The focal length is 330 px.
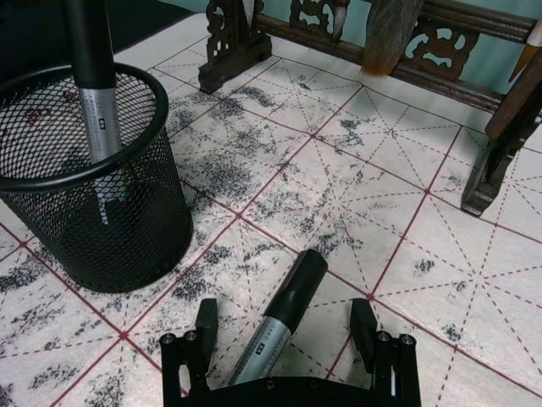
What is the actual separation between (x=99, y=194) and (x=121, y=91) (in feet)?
0.237

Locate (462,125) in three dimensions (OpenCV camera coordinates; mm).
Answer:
(175, -71, 300)

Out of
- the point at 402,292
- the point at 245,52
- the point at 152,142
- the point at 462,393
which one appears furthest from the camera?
the point at 245,52

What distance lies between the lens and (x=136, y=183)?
0.486 feet

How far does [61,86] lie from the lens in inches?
7.41

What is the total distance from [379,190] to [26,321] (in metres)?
0.238

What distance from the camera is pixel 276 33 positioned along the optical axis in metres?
0.291

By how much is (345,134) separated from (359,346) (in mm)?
189

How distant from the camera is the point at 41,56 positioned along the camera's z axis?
1.194 ft

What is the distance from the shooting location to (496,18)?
19.8cm

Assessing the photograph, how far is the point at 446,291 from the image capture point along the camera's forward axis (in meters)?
0.198

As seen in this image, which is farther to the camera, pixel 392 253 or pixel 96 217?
pixel 392 253

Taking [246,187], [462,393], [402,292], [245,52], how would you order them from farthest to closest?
1. [245,52]
2. [246,187]
3. [402,292]
4. [462,393]

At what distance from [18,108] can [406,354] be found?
0.736 feet

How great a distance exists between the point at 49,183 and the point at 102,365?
0.104 metres

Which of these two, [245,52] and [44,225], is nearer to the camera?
[44,225]

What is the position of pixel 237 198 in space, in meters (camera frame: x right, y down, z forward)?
(-0.023, -0.003, 0.241)

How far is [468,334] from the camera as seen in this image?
0.598ft

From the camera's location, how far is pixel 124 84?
17.6 cm

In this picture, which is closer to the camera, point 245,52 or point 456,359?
point 456,359

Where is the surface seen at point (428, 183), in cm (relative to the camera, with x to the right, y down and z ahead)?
(12.1, -1.5, 25.3)

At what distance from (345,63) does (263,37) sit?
0.092 m

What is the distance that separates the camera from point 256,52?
13.68 inches
